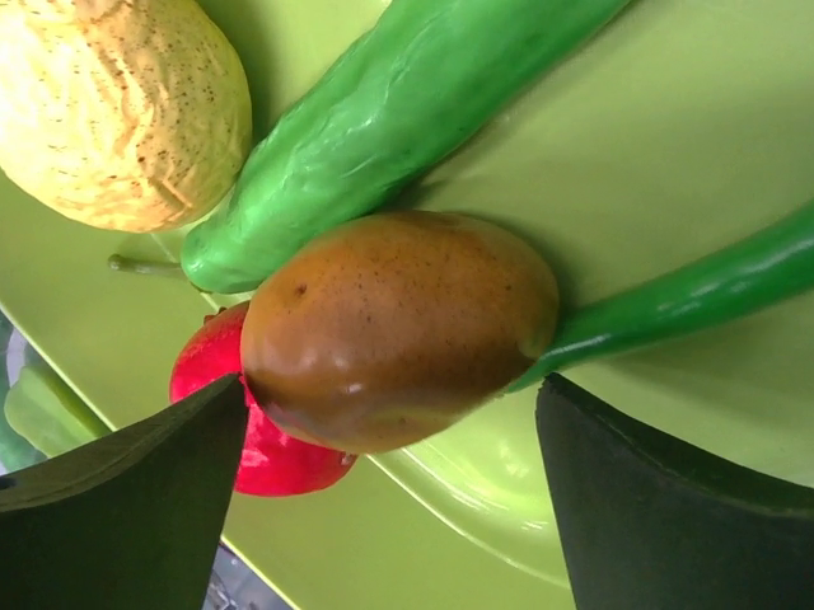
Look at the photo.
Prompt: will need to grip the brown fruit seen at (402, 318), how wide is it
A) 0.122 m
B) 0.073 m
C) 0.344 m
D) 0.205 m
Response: B)

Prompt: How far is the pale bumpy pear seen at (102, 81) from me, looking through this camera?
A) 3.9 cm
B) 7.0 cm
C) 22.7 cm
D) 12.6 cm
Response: D)

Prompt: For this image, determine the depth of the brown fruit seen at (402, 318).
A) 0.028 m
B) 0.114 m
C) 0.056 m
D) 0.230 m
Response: B)

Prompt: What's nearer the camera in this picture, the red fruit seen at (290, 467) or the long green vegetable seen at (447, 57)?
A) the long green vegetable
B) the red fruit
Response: A)

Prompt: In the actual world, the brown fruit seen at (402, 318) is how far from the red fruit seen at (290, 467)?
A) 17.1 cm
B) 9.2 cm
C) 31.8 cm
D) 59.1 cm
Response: B)

